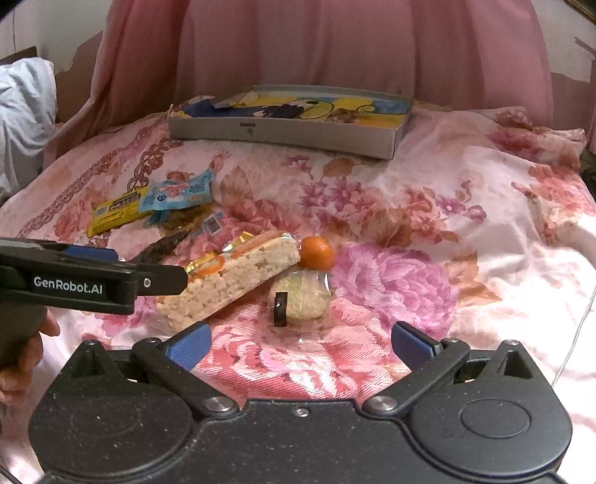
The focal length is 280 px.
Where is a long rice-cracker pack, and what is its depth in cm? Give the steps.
Position in the image: (231, 275)
Edges: (214, 258), (239, 298)
Apparent span = sqrt((239 - 214)**2 + (298 - 258)**2) = 47 px
True span ~ 3.8 cm
Distance = focal length * true span / apparent span = 280 * 3.8 / 47 = 22.6 cm
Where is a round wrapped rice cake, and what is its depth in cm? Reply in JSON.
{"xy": [301, 299], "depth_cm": 20.8}
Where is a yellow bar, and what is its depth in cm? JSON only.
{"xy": [117, 214], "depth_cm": 30.1}
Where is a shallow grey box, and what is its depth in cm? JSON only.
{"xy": [283, 126], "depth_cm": 30.3}
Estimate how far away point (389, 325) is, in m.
0.209
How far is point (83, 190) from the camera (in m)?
0.346
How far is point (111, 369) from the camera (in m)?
0.061
